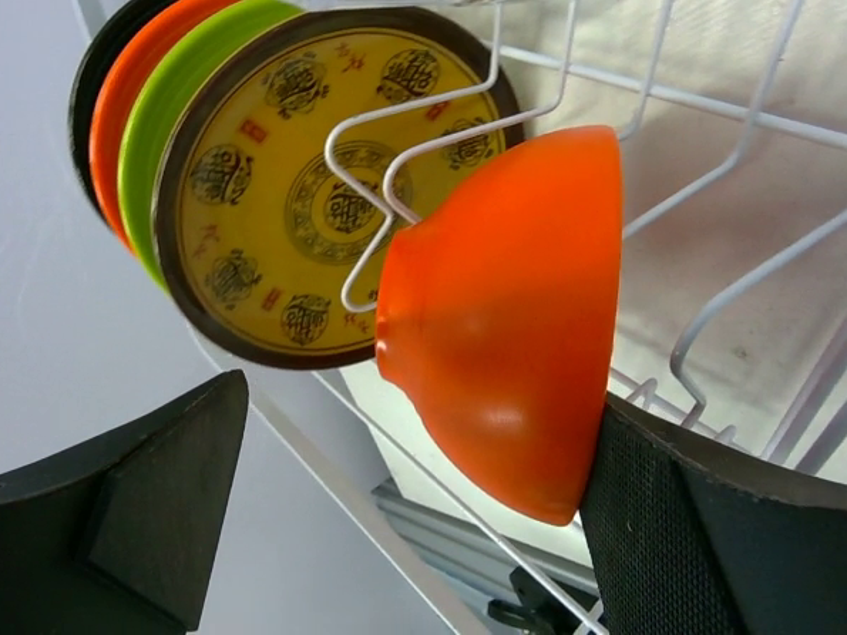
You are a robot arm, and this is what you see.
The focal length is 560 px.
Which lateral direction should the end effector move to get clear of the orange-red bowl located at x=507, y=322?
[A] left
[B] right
[A] left
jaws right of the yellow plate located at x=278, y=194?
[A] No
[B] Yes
[B] Yes
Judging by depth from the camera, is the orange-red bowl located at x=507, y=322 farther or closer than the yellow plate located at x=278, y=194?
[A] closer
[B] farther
[A] closer
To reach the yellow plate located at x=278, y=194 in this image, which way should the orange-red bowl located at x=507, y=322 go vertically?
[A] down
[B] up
[B] up
